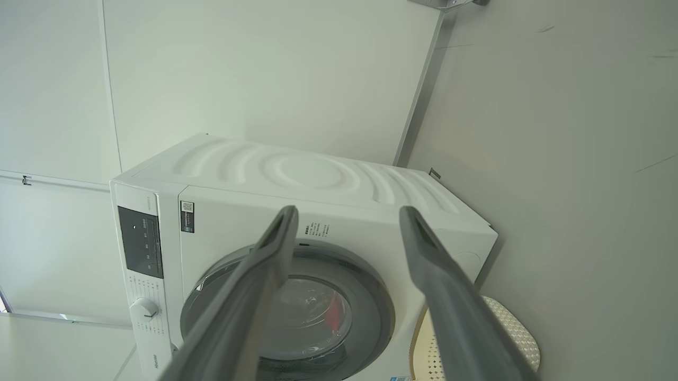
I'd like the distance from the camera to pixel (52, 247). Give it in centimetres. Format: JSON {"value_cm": 117.6}
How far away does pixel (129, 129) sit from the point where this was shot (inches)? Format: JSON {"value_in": 37.6}
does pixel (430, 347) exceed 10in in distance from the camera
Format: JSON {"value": true}
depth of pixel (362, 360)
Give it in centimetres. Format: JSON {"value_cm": 67.3}
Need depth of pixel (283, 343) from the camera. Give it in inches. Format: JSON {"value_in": 27.7}
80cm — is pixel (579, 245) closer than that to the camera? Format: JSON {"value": true}
